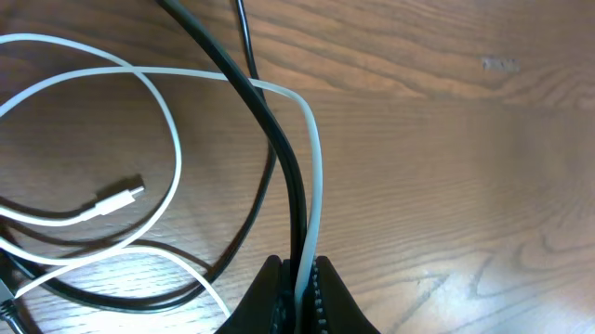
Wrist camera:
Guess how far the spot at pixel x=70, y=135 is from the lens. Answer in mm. The spot at pixel x=70, y=135 is at a depth of 153 mm.
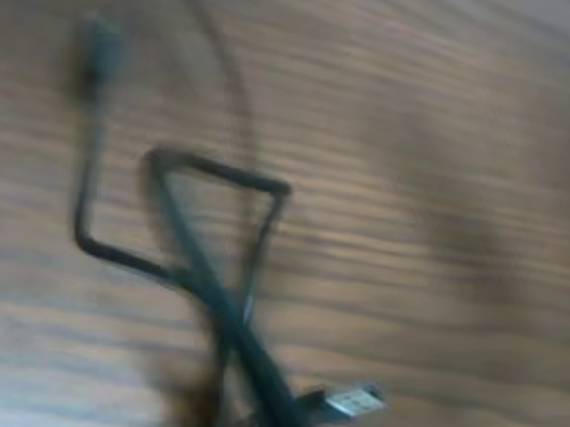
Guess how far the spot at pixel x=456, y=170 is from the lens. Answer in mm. The spot at pixel x=456, y=170 is at a depth of 299 mm.
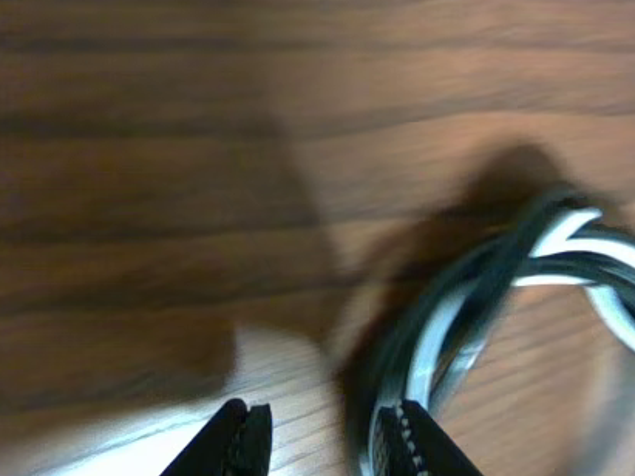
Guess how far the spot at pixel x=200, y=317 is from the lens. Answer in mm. The spot at pixel x=200, y=317 is at a depth of 98 mm.
